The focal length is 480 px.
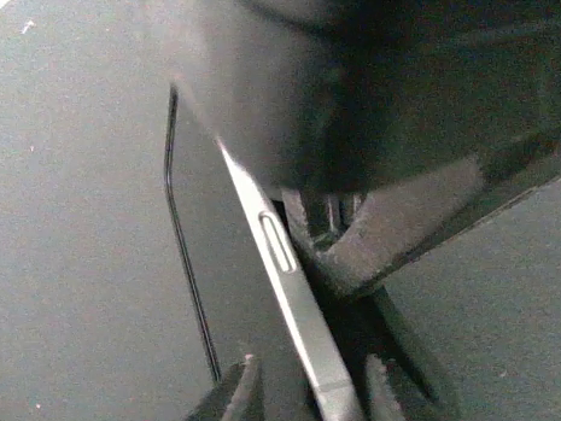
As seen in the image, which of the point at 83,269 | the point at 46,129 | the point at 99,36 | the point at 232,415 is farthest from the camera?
the point at 99,36

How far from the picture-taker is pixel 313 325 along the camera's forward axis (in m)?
0.096

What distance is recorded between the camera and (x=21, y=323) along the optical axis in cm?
24.9

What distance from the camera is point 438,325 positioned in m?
0.159

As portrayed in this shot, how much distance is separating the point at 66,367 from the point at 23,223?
0.351 ft

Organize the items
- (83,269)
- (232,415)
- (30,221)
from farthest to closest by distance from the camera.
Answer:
(30,221) → (83,269) → (232,415)

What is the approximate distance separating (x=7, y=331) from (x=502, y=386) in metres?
0.236

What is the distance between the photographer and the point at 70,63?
35.6cm

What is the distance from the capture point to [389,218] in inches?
2.42

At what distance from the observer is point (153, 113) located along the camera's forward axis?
0.284m

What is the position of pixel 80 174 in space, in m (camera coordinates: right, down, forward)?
(-0.118, -0.021, 0.287)

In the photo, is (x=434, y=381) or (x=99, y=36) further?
(x=99, y=36)

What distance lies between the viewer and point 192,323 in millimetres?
203

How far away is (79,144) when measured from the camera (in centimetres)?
30.2

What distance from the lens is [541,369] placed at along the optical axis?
0.140 meters

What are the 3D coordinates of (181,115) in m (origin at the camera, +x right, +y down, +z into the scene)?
(-0.055, -0.054, 0.272)

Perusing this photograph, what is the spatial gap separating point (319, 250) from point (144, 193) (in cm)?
18.0

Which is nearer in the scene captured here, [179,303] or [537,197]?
[537,197]

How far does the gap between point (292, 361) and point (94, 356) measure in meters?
0.098

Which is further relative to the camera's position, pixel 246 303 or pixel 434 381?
pixel 246 303

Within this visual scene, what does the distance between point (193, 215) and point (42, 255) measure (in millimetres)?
98

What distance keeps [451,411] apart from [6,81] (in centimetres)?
39.7

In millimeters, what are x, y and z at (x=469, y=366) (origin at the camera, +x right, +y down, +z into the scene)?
(62, 51, 149)
